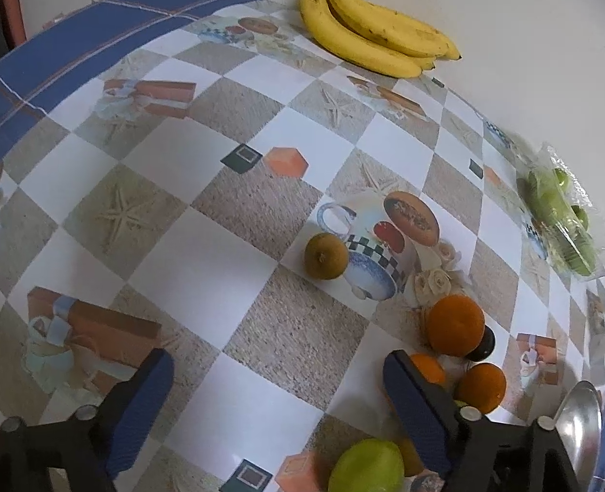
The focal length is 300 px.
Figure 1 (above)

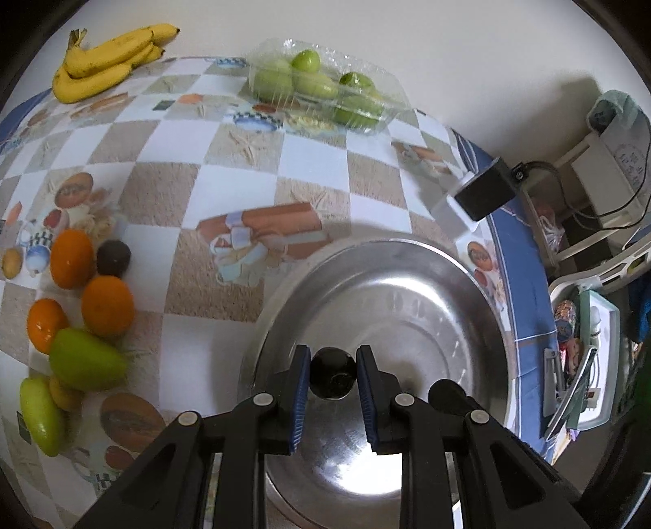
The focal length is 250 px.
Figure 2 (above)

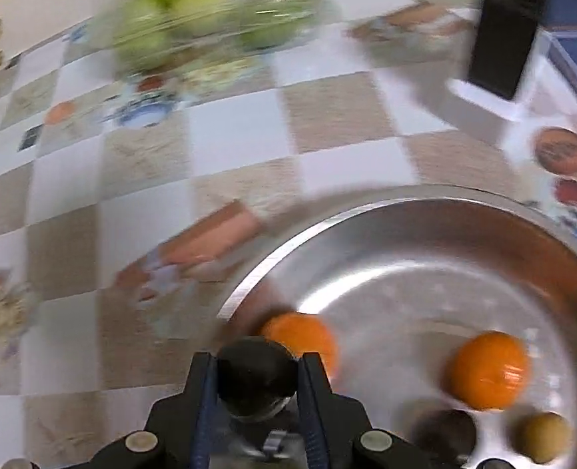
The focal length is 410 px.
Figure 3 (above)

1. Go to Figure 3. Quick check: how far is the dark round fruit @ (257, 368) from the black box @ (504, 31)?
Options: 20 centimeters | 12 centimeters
20 centimeters
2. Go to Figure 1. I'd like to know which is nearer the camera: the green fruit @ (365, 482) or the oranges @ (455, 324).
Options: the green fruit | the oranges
the green fruit
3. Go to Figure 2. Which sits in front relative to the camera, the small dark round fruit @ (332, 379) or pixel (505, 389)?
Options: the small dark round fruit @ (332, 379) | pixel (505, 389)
the small dark round fruit @ (332, 379)
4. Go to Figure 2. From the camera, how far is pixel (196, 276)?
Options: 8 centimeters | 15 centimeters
15 centimeters
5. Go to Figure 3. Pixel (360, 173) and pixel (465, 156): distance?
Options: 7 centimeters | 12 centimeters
7 centimeters
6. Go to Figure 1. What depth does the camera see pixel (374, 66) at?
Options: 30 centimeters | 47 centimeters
30 centimeters
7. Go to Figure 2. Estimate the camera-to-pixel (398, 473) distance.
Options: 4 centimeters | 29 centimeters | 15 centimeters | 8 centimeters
15 centimeters
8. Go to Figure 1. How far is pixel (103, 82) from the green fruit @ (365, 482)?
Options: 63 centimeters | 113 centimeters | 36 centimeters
36 centimeters
